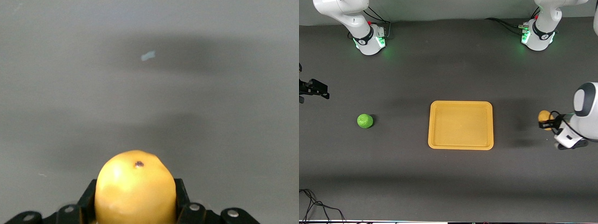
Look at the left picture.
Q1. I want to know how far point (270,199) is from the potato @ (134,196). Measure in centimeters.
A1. 30

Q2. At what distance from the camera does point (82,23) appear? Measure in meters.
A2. 0.20

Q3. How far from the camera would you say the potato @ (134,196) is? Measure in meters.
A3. 0.12

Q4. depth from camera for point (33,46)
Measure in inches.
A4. 8

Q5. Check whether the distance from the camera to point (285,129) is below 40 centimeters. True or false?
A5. true

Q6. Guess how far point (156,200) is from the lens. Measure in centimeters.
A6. 12

